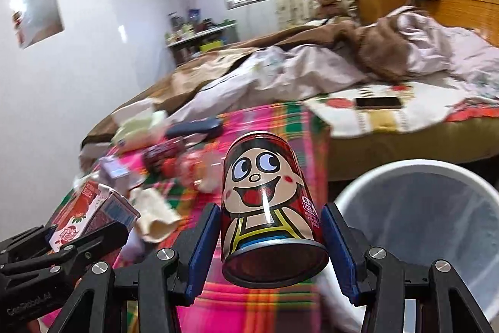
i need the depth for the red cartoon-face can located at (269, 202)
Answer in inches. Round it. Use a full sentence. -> The red cartoon-face can located at (269, 202) is at a depth of 4 in.
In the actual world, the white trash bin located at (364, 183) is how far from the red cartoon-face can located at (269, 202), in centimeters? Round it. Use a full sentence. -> distance from the white trash bin located at (364, 183) to the red cartoon-face can located at (269, 202) is roughly 21 cm
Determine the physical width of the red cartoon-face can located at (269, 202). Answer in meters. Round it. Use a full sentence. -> A grasp on the red cartoon-face can located at (269, 202) requires a jaw opening of about 0.04 m.
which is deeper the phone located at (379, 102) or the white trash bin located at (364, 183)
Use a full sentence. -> Depth comparison of the phone located at (379, 102) and the white trash bin located at (364, 183): the farther is the phone.
